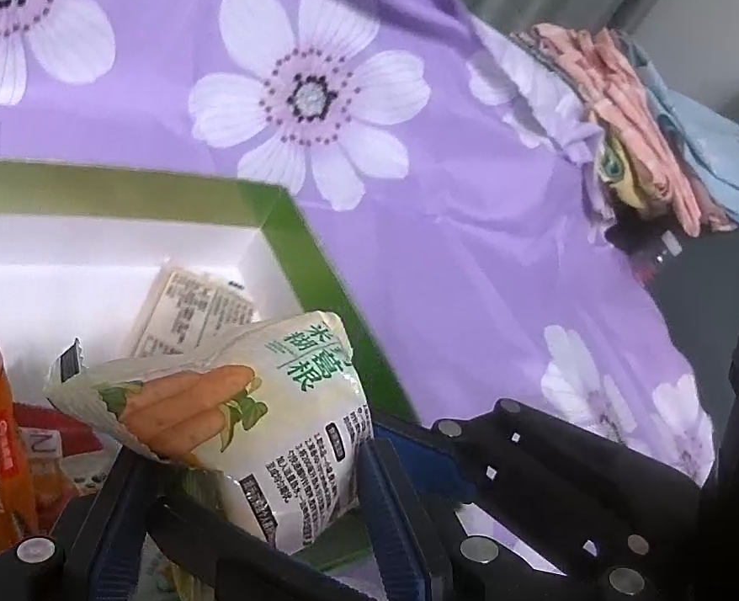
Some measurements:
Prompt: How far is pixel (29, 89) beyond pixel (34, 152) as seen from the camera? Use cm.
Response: 4.8

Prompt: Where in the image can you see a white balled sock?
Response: not found

